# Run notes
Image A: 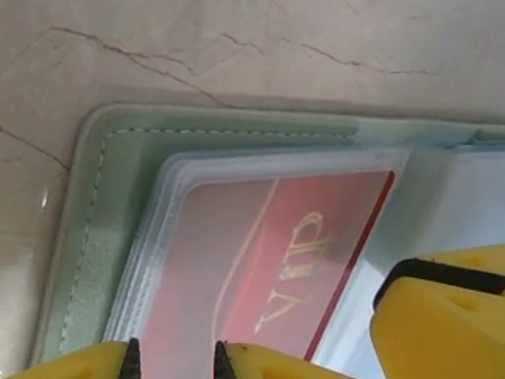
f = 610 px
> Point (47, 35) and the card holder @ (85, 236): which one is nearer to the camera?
Should be point (47, 35).
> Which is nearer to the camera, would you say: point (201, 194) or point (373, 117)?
That's point (201, 194).
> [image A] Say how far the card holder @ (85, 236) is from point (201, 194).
That's roughly 2.1 cm.
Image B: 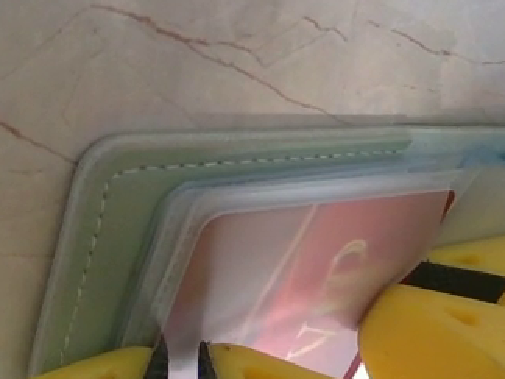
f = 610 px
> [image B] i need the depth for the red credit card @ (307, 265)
Its depth is about 10.1 cm.
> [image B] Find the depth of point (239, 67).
Looks like 7.4 cm.
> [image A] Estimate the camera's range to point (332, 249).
The depth is 13.7 cm.
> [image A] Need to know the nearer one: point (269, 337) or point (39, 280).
Point (39, 280) is closest.
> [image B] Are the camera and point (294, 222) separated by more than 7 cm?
Yes
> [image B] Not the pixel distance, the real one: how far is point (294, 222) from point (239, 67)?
~2.7 cm
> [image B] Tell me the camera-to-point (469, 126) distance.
Approximately 11.8 cm.
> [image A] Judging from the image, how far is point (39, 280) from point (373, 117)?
~7.5 cm
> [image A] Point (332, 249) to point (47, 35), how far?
8.1 cm or so.
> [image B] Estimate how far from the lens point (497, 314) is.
I'd say 11.0 cm.
